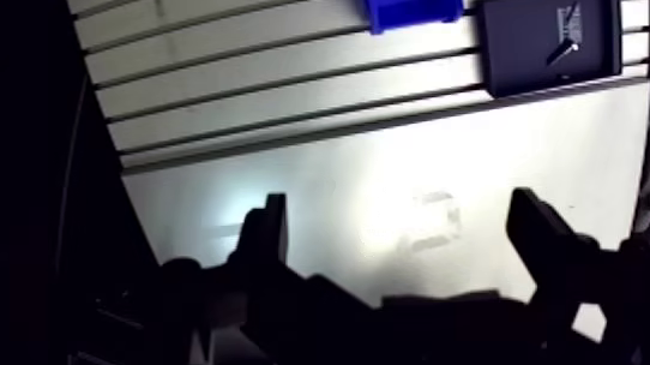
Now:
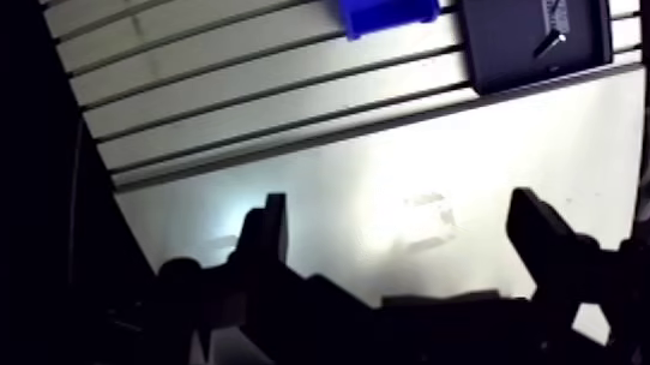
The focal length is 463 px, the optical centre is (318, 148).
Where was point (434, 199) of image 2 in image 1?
[443, 198]
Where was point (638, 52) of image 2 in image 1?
[645, 66]
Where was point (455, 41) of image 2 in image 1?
[472, 43]
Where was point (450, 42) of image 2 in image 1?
[467, 44]
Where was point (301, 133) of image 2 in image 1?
[313, 125]
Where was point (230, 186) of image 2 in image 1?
[239, 174]
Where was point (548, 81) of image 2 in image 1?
[558, 88]
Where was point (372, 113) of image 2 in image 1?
[388, 108]
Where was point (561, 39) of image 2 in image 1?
[574, 48]
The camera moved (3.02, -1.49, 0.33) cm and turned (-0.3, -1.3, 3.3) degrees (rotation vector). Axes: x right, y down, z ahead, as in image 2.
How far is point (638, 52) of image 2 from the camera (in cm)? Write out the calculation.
In image 1: (645, 66)
Lens distortion: too large to triangulate
Depth by eye ≈ 54.7 cm
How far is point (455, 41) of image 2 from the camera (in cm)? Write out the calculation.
In image 1: (472, 43)
Lens distortion: too large to triangulate
Depth by eye ≈ 54.2 cm
